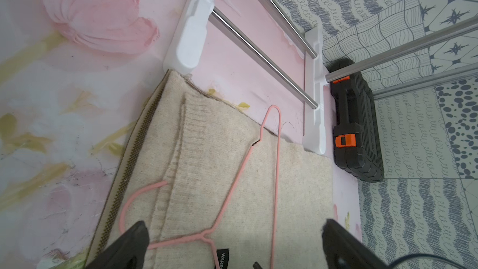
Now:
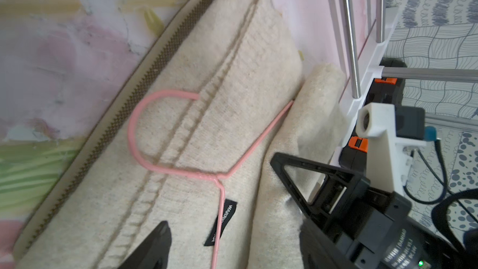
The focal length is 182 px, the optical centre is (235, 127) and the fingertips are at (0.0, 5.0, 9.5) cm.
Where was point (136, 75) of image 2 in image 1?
[114, 188]
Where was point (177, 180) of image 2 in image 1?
[166, 252]
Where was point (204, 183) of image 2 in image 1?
[191, 244]
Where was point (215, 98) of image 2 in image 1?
[176, 178]
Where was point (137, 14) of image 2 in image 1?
[104, 150]
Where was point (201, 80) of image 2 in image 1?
[161, 171]
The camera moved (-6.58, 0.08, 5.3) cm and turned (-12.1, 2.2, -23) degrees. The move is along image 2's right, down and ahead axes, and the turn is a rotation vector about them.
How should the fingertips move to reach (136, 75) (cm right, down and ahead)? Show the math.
In image 1: (114, 188)
Lens distortion: small
With the camera's turn undone = (114, 188) rotated by (12.1, -2.2, 23) degrees = (99, 97)
Shift in x = 99 − 136 = -37 px
Pixels from centre = 99 − 235 = -136 px
Depth = (focal length × move right − pixels from centre × move ahead) / shift = (182 × (-6.58) − (-136) × 5.3) / (-37) = (-1197.56 − (-720.8)) / (-37) = -476.76 / (-37) = 12.9 cm
Right of the camera ≈ -7.1 cm
Down from the camera ≈ -3.4 cm
Offset = (right, down, depth) − fingertips = (-7.1, -3.4, 12.9) − (0.0, 5.0, 9.5) = (-7.1, -8.4, 3.4) cm
Would closing now pinch that exact spot? no
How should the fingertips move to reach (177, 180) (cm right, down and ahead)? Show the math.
In image 1: (166, 252)
Lens distortion: small
With the camera's turn undone = (166, 252) rotated by (12.1, -2.2, 23) degrees = (132, 171)
Shift in x = 132 − 177 = -45 px
Pixels from centre = 132 − 235 = -103 px
Depth = (focal length × move right − pixels from centre × move ahead) / shift = (182 × (-6.58) − (-103) × 5.3) / (-45) = (-1197.56 − (-545.9)) / (-45) = -651.66 / (-45) = 14.5 cm
Right of the camera ≈ -4.6 cm
Down from the camera ≈ 4.0 cm
Offset = (right, down, depth) − fingertips = (-4.6, 4.0, 14.5) − (0.0, 5.0, 9.5) = (-4.6, -1.0, 5.0) cm
Would closing now pinch that exact spot? no
